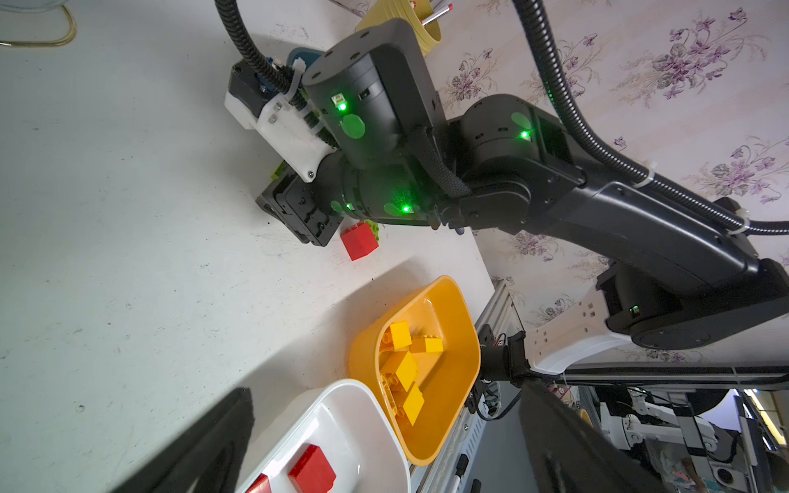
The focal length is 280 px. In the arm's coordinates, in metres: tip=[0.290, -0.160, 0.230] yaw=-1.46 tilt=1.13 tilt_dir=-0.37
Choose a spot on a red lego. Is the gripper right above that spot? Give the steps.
Red lego: pixel (360, 242)
Where the gripper would land: (200, 397)
Gap right in the image ≈ 0.141 m
Gap up in the image ≈ 0.177 m
Image right, in the arm's axes = (cos(yaw), sin(yaw)) = (cos(-1.46), sin(-1.46)) = (0.111, -0.994)
Image up, in the arm's axes = (-sin(yaw), cos(yaw)) = (0.994, 0.111)
Move = gap right × image right + gap up × image up = 0.141 × (0.111, -0.994) + 0.177 × (0.994, 0.111) = (0.192, -0.121) m
Goal = tip + move = (0.290, -0.160) + (0.192, -0.121) = (0.482, -0.281) m
Length of the move = √(0.192² + (-0.121)²) = 0.227 m
Lined up (within 0.02 m)? 0.227 ≥ 0.02, so no
